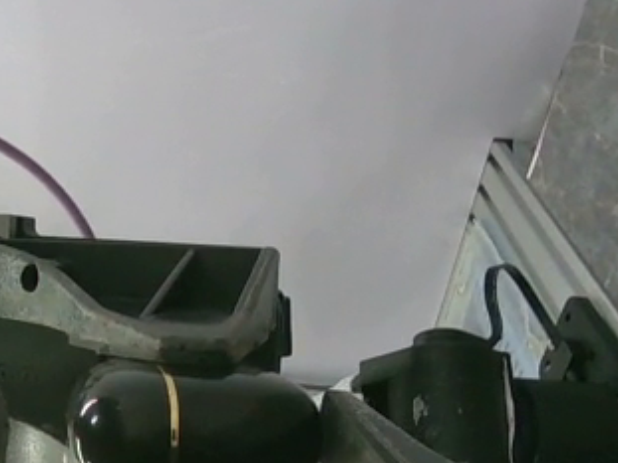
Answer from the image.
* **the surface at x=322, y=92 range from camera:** 68.2 centimeters
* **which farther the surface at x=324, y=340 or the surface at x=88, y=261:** the surface at x=324, y=340
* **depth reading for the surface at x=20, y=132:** 66.7 centimeters
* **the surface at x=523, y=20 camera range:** 66.9 centimeters
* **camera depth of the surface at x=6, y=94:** 64.7 centimeters
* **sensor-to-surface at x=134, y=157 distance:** 69.2 centimeters
